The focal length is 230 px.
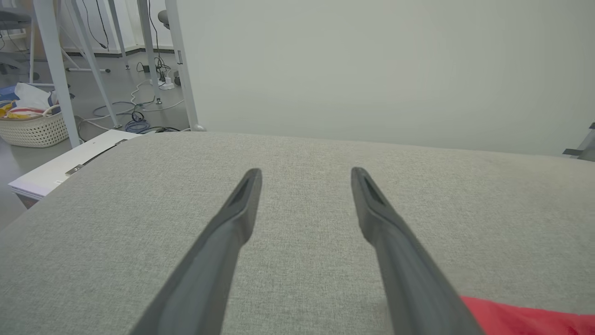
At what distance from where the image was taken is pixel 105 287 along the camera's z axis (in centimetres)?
18.6

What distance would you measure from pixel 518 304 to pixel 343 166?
0.767 ft

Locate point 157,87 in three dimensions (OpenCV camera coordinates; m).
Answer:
(-0.899, -0.467, 1.453)

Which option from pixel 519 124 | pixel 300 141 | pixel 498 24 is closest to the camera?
pixel 300 141

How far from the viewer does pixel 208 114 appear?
26.74 inches

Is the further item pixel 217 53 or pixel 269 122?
pixel 269 122

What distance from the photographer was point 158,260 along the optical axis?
0.681 ft

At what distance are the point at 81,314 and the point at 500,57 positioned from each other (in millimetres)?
834

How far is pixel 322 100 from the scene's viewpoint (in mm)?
620

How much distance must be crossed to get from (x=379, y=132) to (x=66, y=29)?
3.179m

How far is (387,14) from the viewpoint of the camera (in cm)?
49.3

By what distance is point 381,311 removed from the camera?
181 millimetres

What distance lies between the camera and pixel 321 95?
61.1 cm

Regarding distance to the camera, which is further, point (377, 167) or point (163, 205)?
point (377, 167)

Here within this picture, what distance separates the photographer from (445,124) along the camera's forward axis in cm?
62.7

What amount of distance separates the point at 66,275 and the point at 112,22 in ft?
9.661

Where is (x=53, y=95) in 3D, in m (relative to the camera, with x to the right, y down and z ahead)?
(-1.143, -0.301, 1.010)

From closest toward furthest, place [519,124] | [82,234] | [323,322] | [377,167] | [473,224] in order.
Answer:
[323,322], [82,234], [473,224], [377,167], [519,124]

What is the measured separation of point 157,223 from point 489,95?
0.769 m

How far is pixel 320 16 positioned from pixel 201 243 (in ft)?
1.858

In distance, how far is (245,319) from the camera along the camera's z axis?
17.2 cm

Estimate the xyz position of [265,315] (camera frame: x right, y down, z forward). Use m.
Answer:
(-0.024, 0.124, 0.176)

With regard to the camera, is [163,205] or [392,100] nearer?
[163,205]
